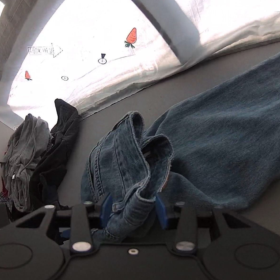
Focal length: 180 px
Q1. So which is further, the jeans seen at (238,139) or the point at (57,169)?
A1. point at (57,169)

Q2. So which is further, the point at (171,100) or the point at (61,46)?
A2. point at (61,46)

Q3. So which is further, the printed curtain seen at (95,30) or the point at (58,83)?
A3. point at (58,83)

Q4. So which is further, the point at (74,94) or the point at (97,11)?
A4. point at (74,94)

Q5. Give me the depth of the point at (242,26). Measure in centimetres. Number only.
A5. 31.7

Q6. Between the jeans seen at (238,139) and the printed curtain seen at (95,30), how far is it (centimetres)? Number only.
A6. 44.8

